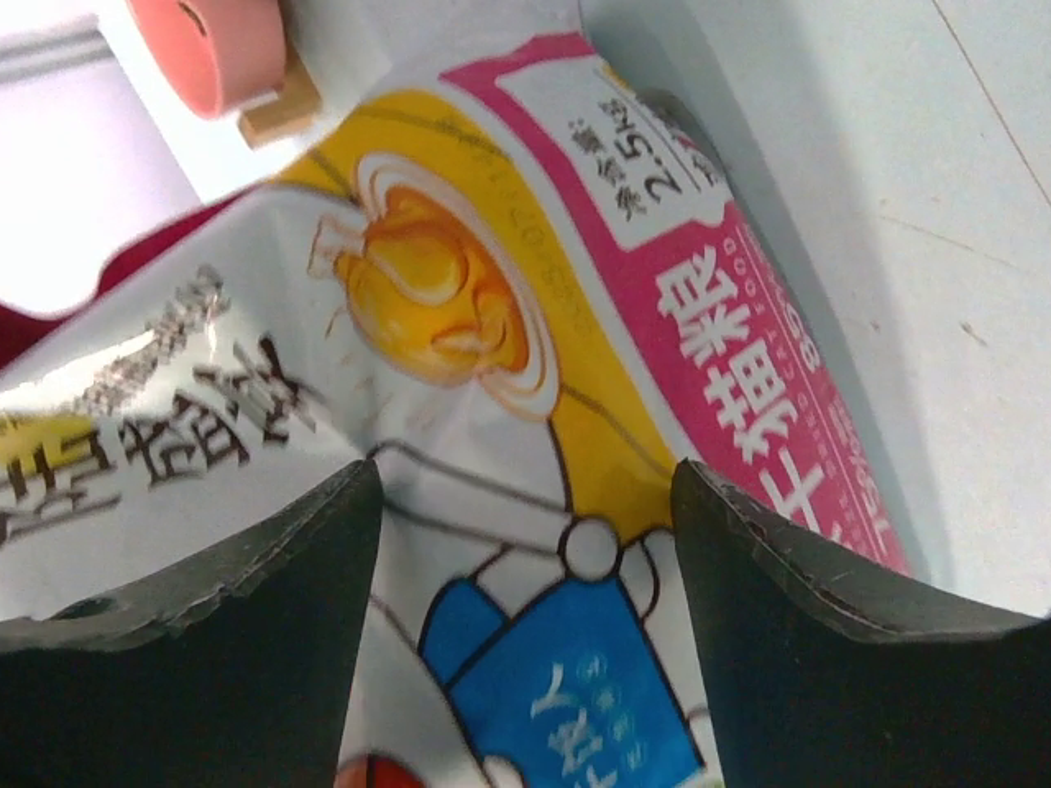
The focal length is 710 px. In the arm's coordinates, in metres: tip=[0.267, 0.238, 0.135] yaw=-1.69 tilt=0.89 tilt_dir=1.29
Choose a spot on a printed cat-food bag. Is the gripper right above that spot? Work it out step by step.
Printed cat-food bag: at (478, 307)
Where the gripper would land: (527, 478)
Gap right in the image ≈ -0.017 m
Gap up in the image ≈ 0.033 m
Image right, in the arm's axes = (cos(yaw), sin(yaw)) = (cos(-1.69), sin(-1.69)) = (-0.119, -0.993)
Image up, in the arm's axes = (-sin(yaw), cos(yaw)) = (0.993, -0.119)
Move = gap right × image right + gap up × image up = -0.017 × (-0.119, -0.993) + 0.033 × (0.993, -0.119) = (0.035, 0.013) m
New position = tip + move = (0.267, 0.238) + (0.035, 0.013) = (0.302, 0.251) m
Distance to move = √(0.035² + 0.013²) = 0.037 m
Lined up (within 0.02 m)? 0.037 ≥ 0.02, so no
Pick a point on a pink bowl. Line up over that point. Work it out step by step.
Pink bowl: at (217, 41)
Where the gripper would land: (527, 478)
Gap right in the image ≈ -0.307 m
Gap up in the image ≈ 0.005 m
Image right, in the arm's axes = (cos(yaw), sin(yaw)) = (cos(-1.69), sin(-1.69)) = (-0.119, -0.993)
Image up, in the arm's axes = (-sin(yaw), cos(yaw)) = (0.993, -0.119)
Move = gap right × image right + gap up × image up = -0.307 × (-0.119, -0.993) + 0.005 × (0.993, -0.119) = (0.041, 0.304) m
New position = tip + move = (0.267, 0.238) + (0.041, 0.304) = (0.308, 0.542) m
Distance to move = √(0.041² + 0.304²) = 0.307 m
Lined up to begin with (within 0.02 m)? 0.307 ≥ 0.02, so no
